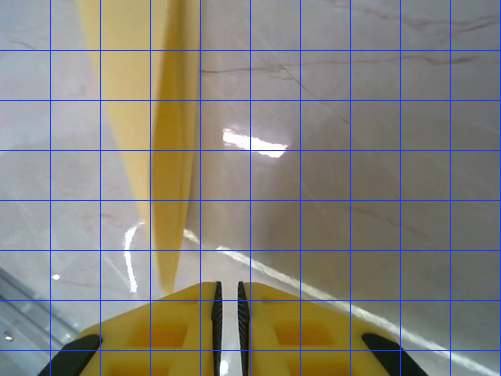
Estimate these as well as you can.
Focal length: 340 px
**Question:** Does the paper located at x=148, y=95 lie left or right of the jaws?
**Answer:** Should be left.

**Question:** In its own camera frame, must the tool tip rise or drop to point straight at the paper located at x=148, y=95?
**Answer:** Move the hand up.

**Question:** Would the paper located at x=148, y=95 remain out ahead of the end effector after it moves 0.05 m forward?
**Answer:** No.

